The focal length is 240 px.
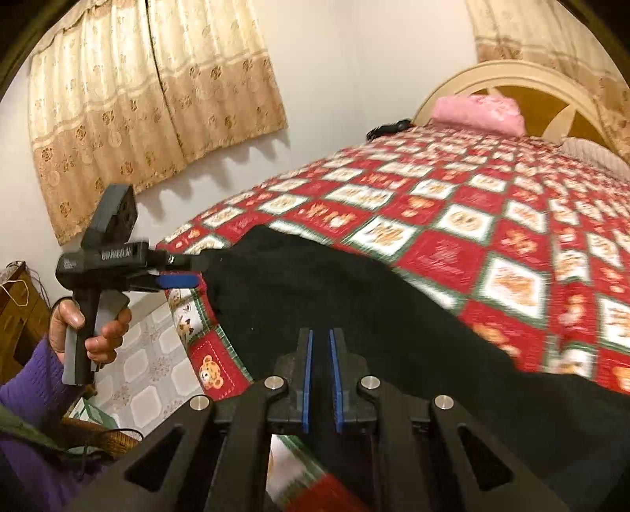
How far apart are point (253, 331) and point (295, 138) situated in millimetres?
1666

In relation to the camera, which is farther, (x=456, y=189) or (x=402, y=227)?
(x=456, y=189)

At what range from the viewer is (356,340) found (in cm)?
18.7

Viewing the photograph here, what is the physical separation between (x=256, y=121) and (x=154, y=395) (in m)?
1.584

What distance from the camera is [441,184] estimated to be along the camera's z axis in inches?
16.57

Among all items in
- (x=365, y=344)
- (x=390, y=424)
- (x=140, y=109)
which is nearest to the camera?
(x=390, y=424)

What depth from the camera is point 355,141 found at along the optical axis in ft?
6.296

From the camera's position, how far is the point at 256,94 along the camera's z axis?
117.3 centimetres

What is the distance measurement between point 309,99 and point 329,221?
161.3cm

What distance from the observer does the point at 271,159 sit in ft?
4.943

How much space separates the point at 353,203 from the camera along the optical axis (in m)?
0.431

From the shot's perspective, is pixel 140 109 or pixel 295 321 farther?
pixel 140 109

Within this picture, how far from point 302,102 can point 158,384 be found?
194.5 centimetres

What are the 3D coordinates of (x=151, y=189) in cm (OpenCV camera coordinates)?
(-91.6, -44.8, 106.2)

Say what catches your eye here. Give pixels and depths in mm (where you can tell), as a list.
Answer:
- pink folded cloth (478, 110): 906 mm
- cream headboard (512, 79)
- tiled floor (150, 355): 996 mm
- pants (354, 315): 207 mm
- wooden cabinet (20, 315)

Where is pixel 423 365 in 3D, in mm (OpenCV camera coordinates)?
(78, 69, 155)

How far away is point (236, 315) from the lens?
0.248 metres

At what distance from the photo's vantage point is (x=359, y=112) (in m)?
1.825
